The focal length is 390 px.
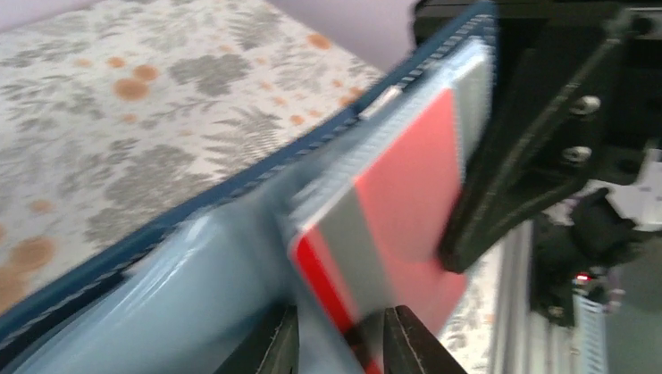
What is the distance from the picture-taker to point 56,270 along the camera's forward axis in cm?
33.6

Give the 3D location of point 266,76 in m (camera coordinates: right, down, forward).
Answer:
(-0.102, -0.175, 0.611)

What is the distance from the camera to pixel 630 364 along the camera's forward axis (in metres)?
0.508

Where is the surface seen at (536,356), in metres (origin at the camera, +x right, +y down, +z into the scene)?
(0.250, 0.206, 0.464)

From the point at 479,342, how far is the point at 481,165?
41.0cm

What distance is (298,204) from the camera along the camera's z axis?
7.0 cm

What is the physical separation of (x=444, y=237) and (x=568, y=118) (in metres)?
0.061

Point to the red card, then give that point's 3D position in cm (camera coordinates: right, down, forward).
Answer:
[402,216], at (1.7, 0.7, 9.0)

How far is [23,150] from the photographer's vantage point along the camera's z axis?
1.289 ft

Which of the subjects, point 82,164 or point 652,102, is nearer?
point 652,102

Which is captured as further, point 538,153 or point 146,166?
point 146,166

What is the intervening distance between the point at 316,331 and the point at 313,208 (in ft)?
0.120

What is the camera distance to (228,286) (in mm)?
75

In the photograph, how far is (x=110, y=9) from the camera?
573 millimetres

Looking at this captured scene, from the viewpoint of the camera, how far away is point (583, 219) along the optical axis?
487 millimetres

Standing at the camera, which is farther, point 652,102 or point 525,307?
point 525,307

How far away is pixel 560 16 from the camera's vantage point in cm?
11.5
